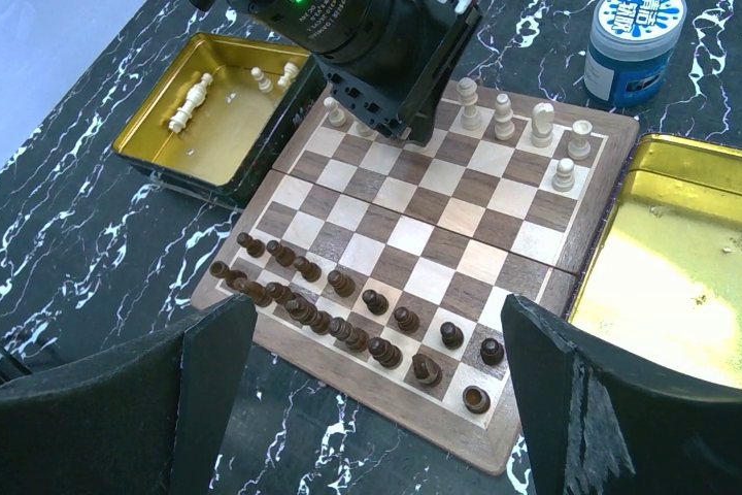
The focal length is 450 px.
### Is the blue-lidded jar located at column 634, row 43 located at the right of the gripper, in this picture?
yep

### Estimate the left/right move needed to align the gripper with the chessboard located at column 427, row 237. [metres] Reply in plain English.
With respect to the gripper tips, the lateral displacement of the chessboard located at column 427, row 237 is 0.032 metres right.

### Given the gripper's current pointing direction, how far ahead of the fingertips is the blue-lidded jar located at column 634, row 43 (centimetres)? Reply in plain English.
Counting only the direction the gripper points, the blue-lidded jar located at column 634, row 43 is ahead of the jaw tips by 24.4 centimetres.

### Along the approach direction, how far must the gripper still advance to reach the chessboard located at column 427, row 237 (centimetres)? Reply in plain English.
In the gripper's forward direction, the gap from the tips to the chessboard located at column 427, row 237 measures 15.3 centimetres.

